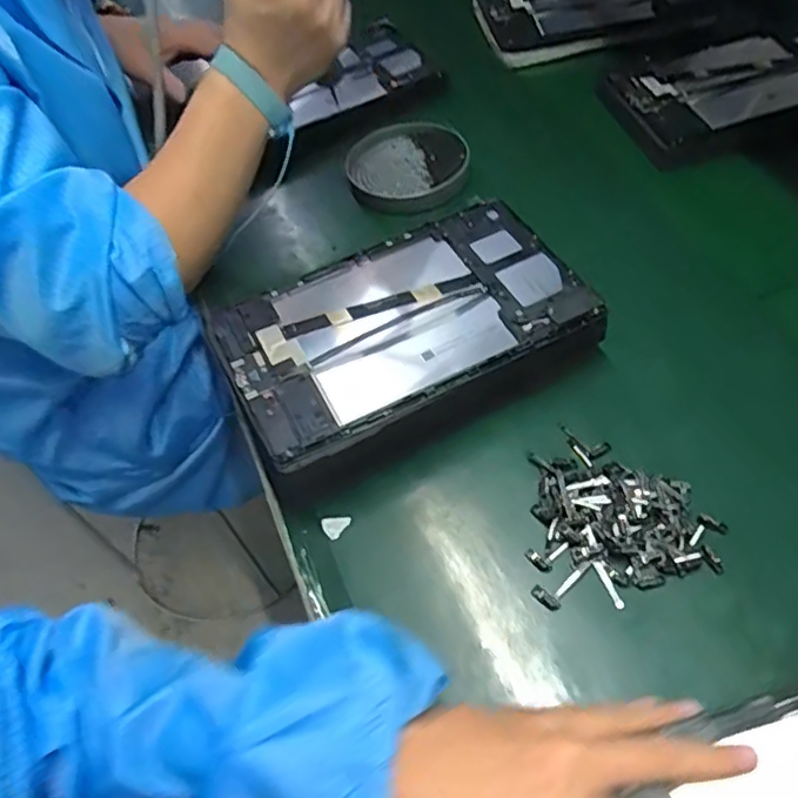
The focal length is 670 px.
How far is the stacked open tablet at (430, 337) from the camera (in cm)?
48.3
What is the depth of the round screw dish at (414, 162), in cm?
63.9
